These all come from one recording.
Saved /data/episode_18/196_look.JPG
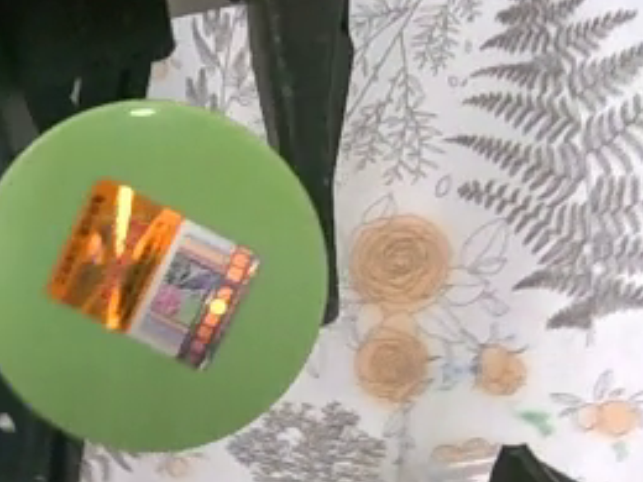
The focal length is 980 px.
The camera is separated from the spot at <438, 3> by 16.7 inches.
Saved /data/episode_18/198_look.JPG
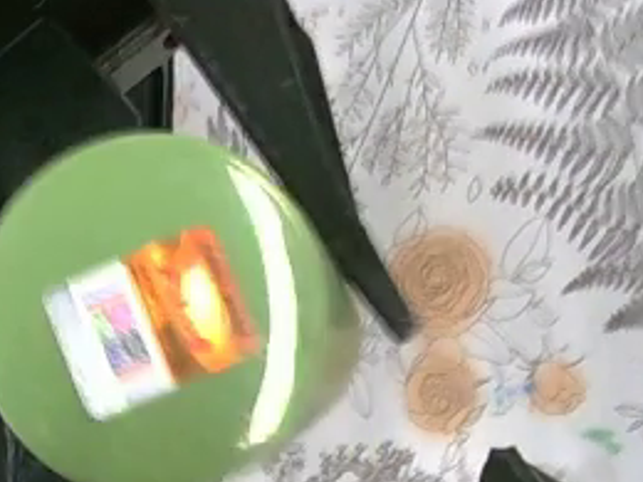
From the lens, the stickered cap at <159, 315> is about 5.1 inches away.
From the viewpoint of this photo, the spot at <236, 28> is 6.6 inches away.
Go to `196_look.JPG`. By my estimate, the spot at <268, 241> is 5.3 inches from the camera.
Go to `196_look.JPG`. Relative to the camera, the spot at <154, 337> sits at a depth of 5.2 inches.
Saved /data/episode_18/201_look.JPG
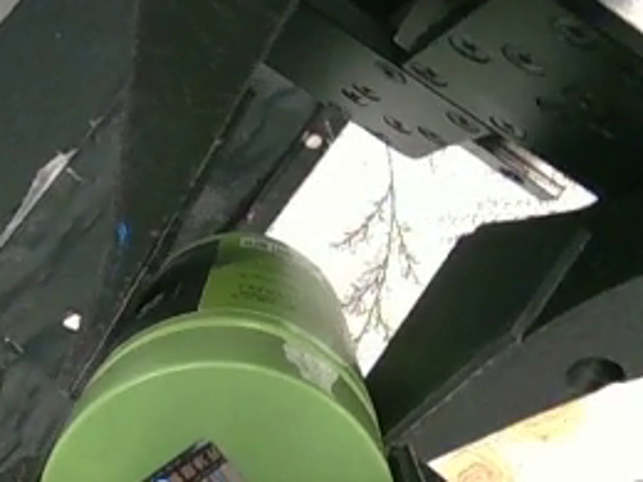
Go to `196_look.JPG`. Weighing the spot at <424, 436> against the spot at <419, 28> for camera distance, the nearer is the spot at <424, 436>.
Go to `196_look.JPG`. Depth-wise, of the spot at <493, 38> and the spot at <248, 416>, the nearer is the spot at <248, 416>.
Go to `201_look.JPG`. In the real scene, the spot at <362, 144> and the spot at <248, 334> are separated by 9.7 inches, point to point.
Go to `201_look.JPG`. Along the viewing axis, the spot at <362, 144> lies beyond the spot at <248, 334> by 9.5 inches.
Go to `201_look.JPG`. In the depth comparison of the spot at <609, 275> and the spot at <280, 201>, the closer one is the spot at <609, 275>.
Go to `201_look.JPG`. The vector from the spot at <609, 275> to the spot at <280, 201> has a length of 9.1 inches.
